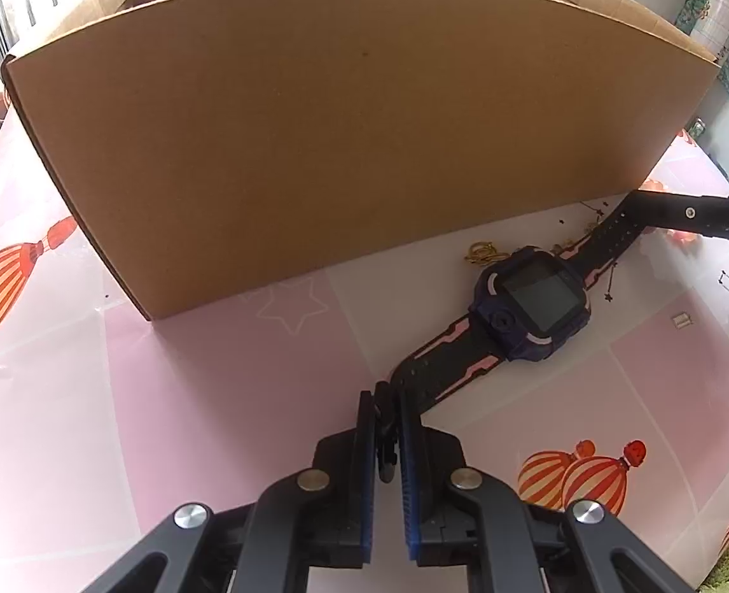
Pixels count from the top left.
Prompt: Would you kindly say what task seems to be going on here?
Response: The gripper seems to be picking up or moving a smartwatch beside a cardboard box, perhaps to put it in the box.

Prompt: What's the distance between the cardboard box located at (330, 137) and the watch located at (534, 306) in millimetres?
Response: 96 mm

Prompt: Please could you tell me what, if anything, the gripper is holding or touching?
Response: It appears to be holding the end of a dark watch strap with pink trim between its jaws.

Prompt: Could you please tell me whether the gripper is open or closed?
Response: The gripper is nearly closed, with its two jaws close together.

